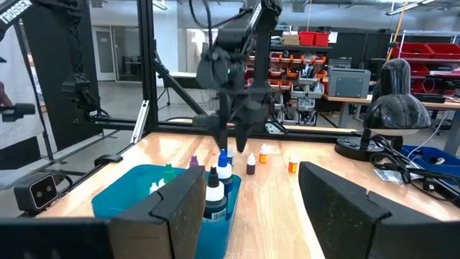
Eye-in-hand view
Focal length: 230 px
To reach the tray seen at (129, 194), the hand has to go left.
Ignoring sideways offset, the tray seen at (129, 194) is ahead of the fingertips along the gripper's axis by 0.22 m.
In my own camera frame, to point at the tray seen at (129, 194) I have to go down.
